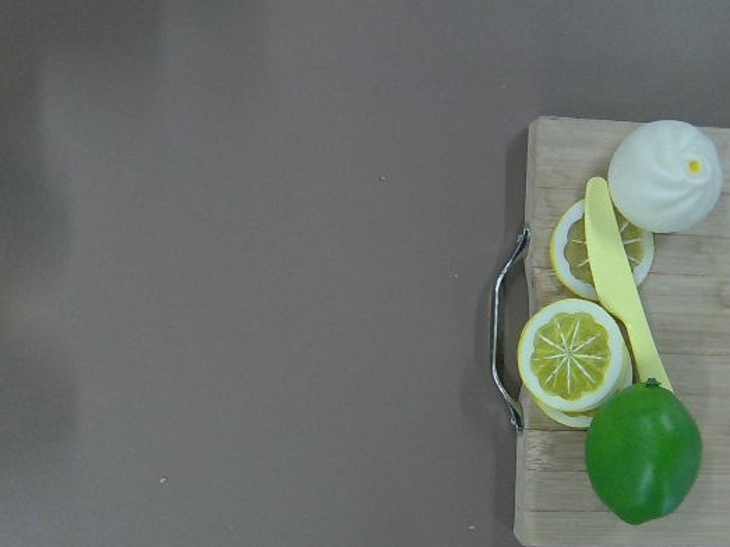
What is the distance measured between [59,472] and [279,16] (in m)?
0.278

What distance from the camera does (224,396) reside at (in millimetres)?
357

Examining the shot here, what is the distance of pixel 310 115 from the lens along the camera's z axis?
1.207 ft

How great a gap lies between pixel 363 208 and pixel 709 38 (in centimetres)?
23.2

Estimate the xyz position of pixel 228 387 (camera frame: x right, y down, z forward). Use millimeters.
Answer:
(-75, 63, 357)

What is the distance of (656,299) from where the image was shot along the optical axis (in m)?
0.362

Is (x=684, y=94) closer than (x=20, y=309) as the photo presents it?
No

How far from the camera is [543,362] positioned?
33.9cm

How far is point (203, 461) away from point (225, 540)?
1.79 inches

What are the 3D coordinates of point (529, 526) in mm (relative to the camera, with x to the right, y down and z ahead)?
(90, 139, 351)

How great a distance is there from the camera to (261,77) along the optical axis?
367 millimetres

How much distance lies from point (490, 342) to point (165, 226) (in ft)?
0.633

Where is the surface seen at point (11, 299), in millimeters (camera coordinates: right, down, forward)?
(-190, 14, 351)

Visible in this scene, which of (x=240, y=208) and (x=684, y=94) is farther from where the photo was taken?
(x=684, y=94)

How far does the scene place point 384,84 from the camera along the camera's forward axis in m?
0.372

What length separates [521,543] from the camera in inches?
13.90

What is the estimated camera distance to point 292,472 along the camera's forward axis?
358 mm

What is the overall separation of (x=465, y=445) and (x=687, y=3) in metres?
0.293

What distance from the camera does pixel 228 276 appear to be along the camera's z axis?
360 millimetres

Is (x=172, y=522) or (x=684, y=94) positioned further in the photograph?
(x=684, y=94)

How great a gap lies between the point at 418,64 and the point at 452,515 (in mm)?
257
